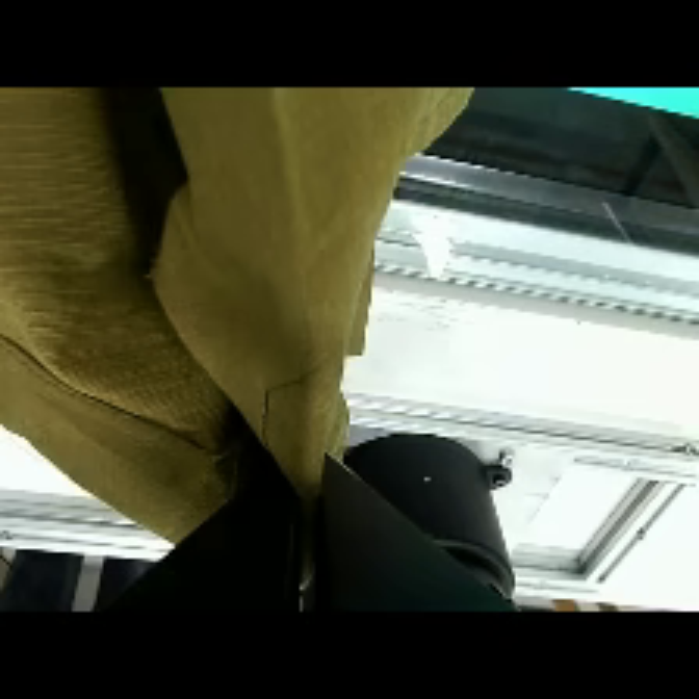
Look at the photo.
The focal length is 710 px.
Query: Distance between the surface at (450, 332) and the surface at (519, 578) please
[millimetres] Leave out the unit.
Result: 236
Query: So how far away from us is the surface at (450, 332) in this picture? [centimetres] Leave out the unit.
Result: 37.9
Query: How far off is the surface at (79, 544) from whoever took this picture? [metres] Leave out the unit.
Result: 0.492
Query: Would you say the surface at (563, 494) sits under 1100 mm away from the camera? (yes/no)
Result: yes
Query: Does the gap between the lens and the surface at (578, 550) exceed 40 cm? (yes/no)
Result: yes
